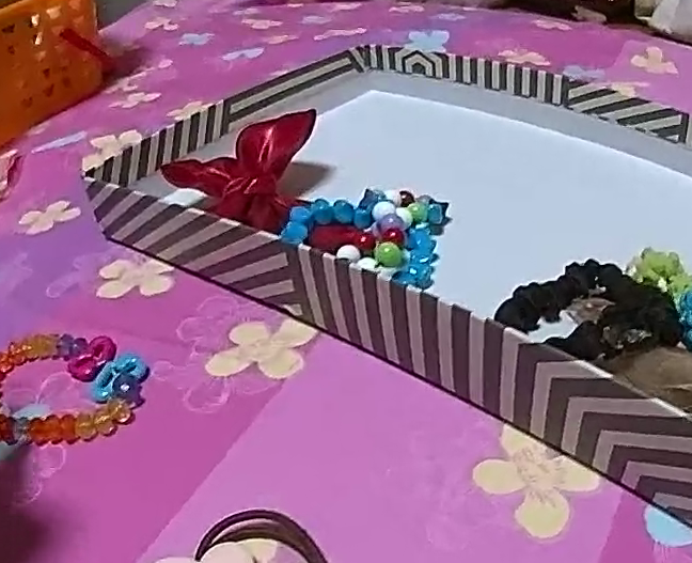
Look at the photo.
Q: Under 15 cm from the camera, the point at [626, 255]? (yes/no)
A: no
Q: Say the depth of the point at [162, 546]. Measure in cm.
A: ~17.0 cm
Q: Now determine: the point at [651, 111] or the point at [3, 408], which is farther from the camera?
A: the point at [651, 111]
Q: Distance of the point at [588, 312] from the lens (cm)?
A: ~21.4 cm
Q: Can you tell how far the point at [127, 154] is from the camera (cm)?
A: ~32.6 cm
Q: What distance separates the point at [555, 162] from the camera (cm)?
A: ~34.2 cm
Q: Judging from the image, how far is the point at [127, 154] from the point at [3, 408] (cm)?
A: ~15.2 cm
